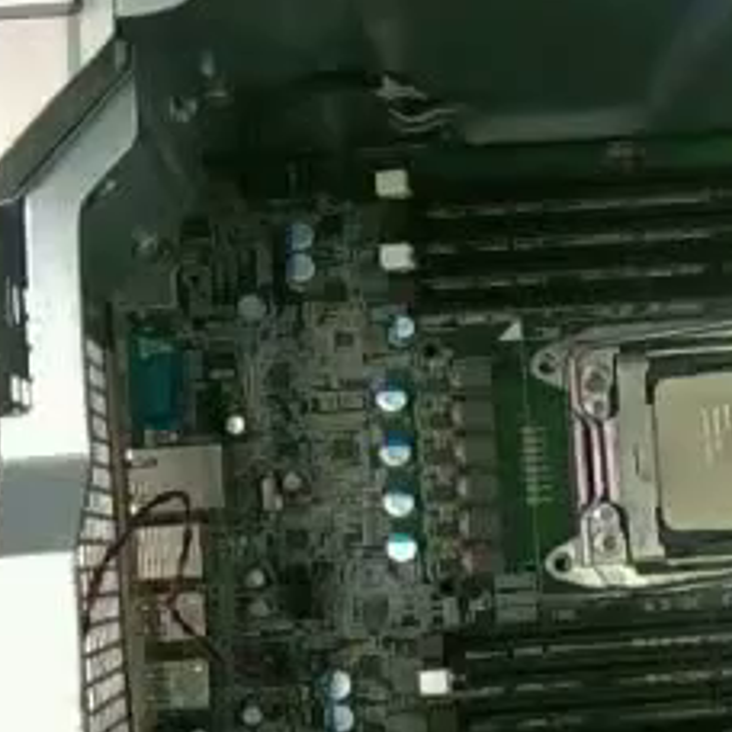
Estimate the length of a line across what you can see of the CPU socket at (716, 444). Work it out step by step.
Actual size ≈ 7.1 cm
Edge pixels: (707, 326), (727, 579)
Apparent size = √((727 - 707)² + (579 - 326)²) = 254 px
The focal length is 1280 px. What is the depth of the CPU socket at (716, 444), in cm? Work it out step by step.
Distance from the camera = focal length × actual size / apparent size = 1280 × 7.1 / 254 = 35.8 cm
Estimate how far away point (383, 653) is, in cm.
35.5
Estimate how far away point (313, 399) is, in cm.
35.7
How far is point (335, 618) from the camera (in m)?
0.35
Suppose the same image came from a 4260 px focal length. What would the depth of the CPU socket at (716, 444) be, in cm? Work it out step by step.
Distance from the camera = focal length × actual size / apparent size = 4260 × 7.1 / 254 = 119.1 cm
